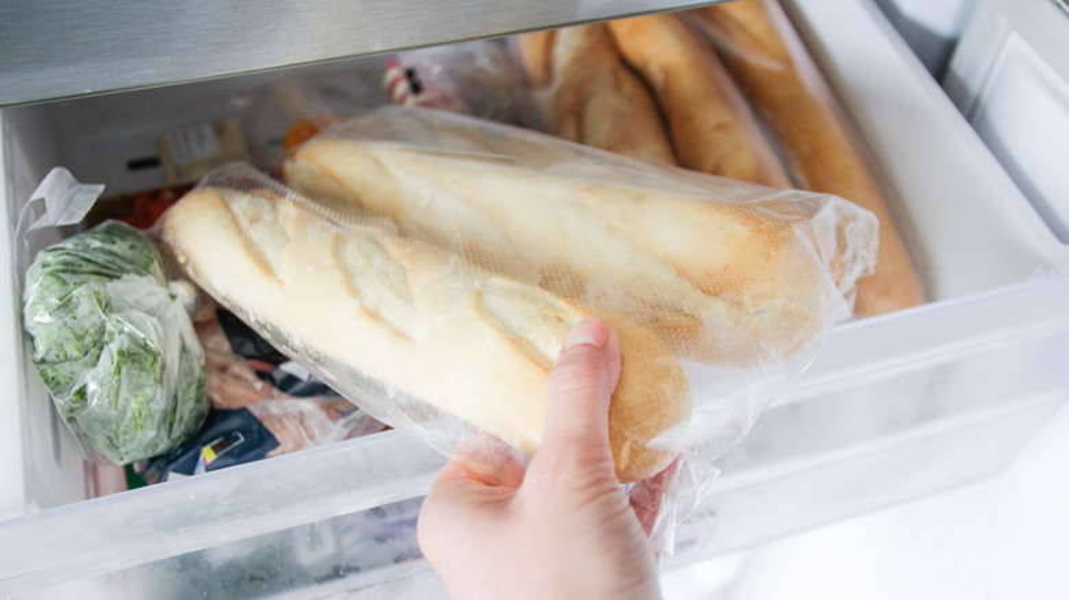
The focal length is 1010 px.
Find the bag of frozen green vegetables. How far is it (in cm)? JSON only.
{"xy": [114, 344], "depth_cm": 43.3}
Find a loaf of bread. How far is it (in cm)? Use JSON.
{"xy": [605, 228], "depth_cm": 44.8}
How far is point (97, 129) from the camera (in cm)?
59.6
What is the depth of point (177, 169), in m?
0.60
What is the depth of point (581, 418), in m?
0.37
